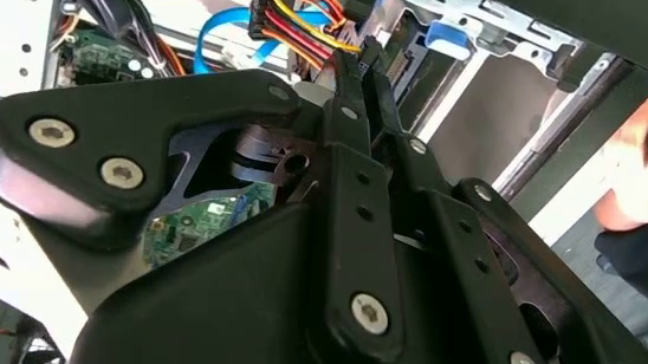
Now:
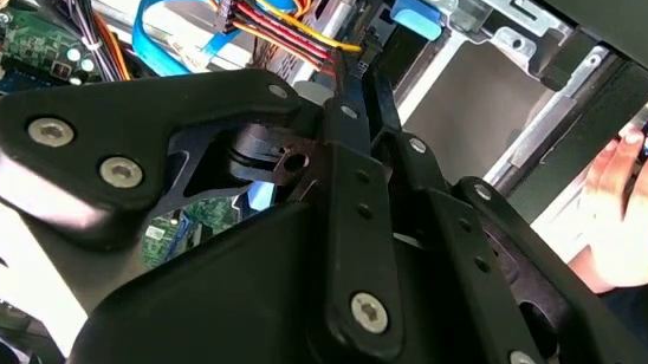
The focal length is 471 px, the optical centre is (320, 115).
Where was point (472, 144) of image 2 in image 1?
[499, 125]
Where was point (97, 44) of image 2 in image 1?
[163, 62]
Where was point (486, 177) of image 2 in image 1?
[511, 164]
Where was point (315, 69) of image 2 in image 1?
hidden
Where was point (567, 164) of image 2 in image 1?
[581, 150]
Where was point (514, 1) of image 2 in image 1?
[531, 26]
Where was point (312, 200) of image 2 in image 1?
on the gripper
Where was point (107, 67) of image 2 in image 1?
hidden
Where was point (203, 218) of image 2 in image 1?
[258, 193]
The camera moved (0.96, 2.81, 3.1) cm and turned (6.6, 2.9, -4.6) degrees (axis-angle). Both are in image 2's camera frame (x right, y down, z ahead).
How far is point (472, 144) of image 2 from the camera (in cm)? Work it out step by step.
Match in image 1: (499, 125)
Lens distortion: small
Without the rotation = (499, 125) rotated by (-6.6, -2.9, 4.6) degrees = (470, 192)
Shift in y = 192 - 144 = 48 px
Pixels from centre = 192 - 115 = 77 px
Depth = (focal length × move down - pixels from centre × move ahead) / shift = (471 × 2.81 - 77 × 3.1) / 48 = (1323.51 - 238.7) / 48 = 1084.81 / 48 = 22.6 cm
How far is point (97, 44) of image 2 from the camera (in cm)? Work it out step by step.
Match in image 1: (163, 62)
Lens distortion: small
Without the rotation = (163, 62) rotated by (-6.6, -2.9, 4.6) degrees = (140, 102)
Shift in y = 102 - 44 = 58 px
Pixels from centre = 102 - 115 = -13 px
Depth = (focal length × move down - pixels from centre × move ahead) / shift = (471 × 2.81 - (-13) × 3.1) / 58 = (1323.51 - (-40.3)) / 58 = 1363.81 / 58 = 23.5 cm
